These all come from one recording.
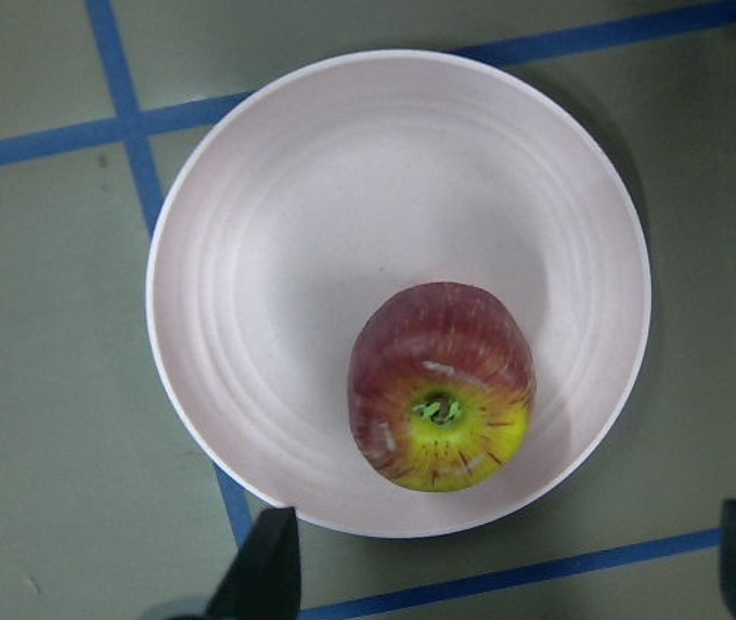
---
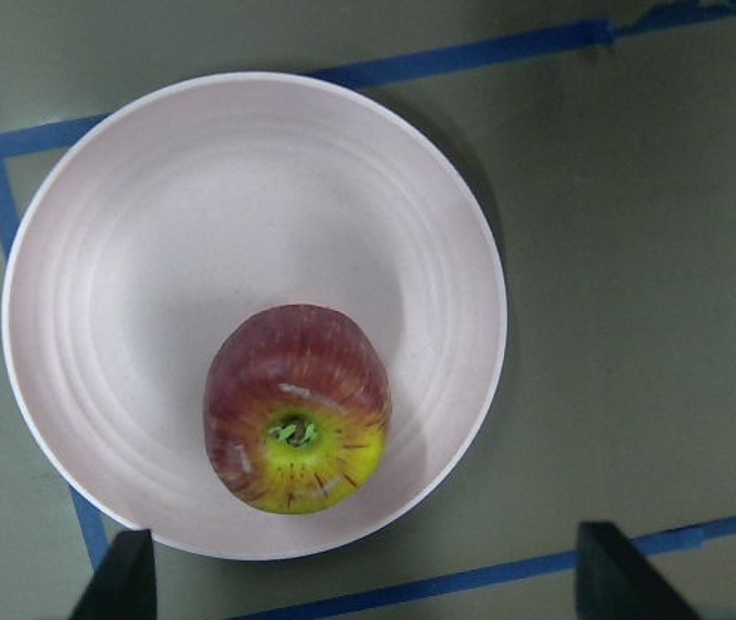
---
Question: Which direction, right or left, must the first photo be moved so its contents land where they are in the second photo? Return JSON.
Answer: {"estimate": "left"}

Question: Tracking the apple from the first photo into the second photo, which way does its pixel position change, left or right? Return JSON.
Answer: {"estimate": "left"}

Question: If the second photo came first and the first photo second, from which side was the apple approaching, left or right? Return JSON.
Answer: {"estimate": "left"}

